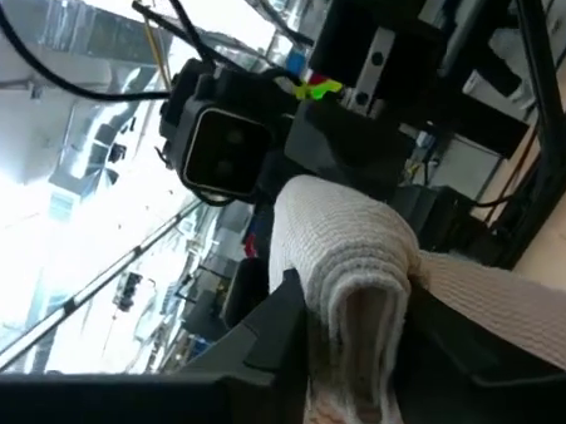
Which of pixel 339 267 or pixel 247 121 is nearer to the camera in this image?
pixel 339 267

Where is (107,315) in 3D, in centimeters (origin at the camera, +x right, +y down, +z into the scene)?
(-196.7, 116.6, 467.1)

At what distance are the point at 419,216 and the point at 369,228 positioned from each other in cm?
44.6

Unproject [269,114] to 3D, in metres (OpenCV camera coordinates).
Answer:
(-0.008, -0.056, 0.235)

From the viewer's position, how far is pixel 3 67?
272.6cm

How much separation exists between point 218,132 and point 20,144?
11.370 feet

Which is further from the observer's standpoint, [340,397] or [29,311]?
[29,311]

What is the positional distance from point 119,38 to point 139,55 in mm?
337

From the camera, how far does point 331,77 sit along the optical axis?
21.0cm

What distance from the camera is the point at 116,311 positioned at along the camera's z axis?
15.495 feet

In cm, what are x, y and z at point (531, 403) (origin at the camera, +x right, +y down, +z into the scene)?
(2.8, 2.2, 4.3)

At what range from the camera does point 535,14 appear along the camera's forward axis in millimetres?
428

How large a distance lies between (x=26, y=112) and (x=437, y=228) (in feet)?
10.973

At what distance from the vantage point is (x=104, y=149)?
364.4cm

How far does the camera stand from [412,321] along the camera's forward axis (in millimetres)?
78

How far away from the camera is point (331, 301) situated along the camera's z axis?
82mm

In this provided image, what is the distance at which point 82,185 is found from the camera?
139.12 inches

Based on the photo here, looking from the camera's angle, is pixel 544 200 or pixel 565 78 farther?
pixel 565 78

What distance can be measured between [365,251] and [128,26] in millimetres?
3734

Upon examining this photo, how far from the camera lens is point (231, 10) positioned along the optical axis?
399.9 cm

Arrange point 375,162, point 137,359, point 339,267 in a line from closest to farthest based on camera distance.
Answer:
point 339,267
point 375,162
point 137,359

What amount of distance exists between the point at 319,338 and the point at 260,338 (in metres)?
0.023

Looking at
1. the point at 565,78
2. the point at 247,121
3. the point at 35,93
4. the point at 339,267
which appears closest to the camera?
the point at 339,267
